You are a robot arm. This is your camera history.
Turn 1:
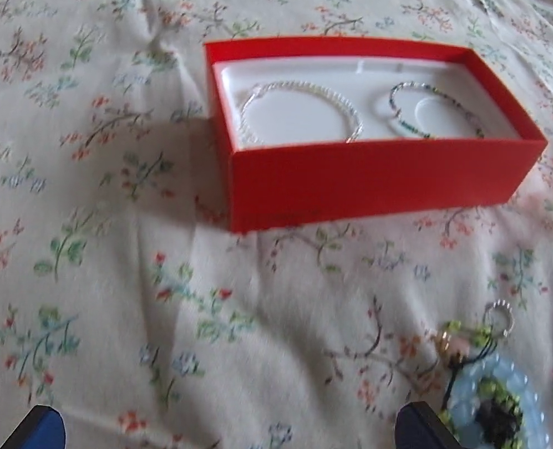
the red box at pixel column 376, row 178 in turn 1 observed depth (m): 0.193
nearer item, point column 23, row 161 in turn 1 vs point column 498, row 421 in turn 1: point column 498, row 421 in turn 1
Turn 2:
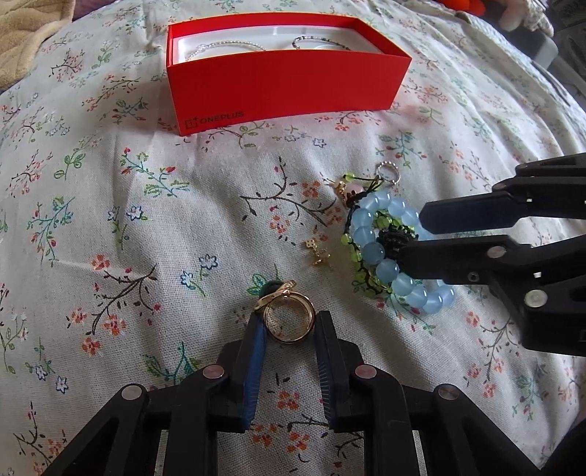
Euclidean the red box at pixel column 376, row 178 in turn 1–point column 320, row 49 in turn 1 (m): 0.094
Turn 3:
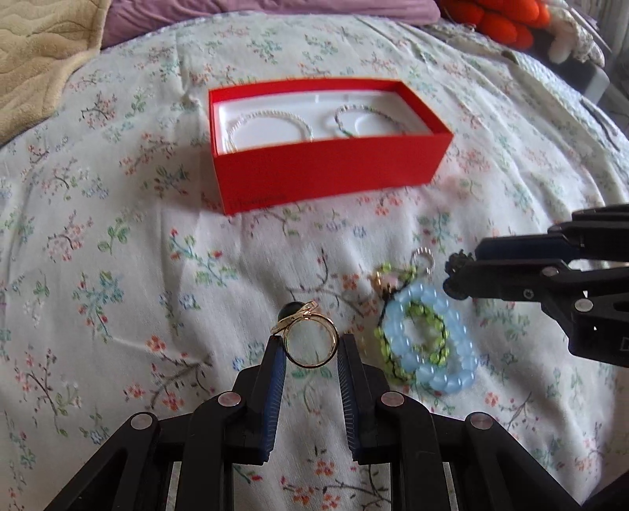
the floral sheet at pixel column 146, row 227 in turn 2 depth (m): 0.125
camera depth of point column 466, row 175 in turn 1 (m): 0.205
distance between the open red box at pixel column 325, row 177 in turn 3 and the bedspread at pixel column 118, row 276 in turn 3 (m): 0.161
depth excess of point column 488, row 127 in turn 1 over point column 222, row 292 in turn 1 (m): 0.044
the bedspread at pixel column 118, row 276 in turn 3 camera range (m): 0.162
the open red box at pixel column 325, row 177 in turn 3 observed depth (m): 0.200
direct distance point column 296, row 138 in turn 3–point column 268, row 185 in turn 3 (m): 0.046
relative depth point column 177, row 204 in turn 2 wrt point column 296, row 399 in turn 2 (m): 0.033
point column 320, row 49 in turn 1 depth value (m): 0.231
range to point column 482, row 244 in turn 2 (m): 0.084
